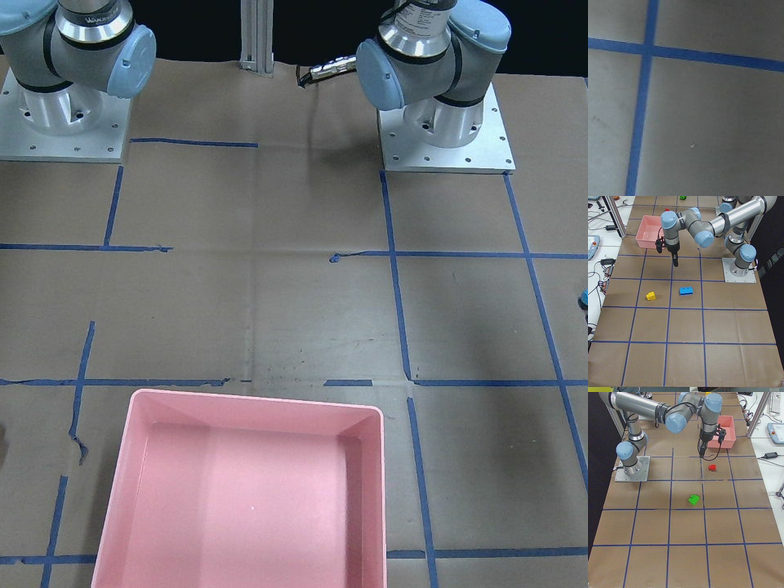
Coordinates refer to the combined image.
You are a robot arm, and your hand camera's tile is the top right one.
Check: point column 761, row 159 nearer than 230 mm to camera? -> No
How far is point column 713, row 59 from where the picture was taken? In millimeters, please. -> Approximately 412 mm
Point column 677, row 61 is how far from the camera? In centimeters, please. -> Approximately 40.8 cm
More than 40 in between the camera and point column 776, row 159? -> No
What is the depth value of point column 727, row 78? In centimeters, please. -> Approximately 41.8 cm
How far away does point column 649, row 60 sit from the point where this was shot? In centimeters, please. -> Approximately 40.4 cm
